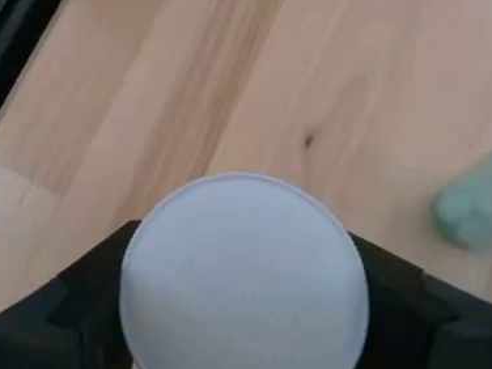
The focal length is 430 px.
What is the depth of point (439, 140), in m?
0.129
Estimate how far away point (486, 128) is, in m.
0.128
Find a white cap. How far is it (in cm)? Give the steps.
Position in the image: (244, 287)
Edges: (121, 289), (367, 289)
Size in pixels = 367 - 121 = 246 px
Physical size ≈ 4.4 cm
Distance from the camera = focal length × physical size / size in pixels = 430 × 4.4 / 246 = 7.7 cm
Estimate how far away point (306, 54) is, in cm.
14.2
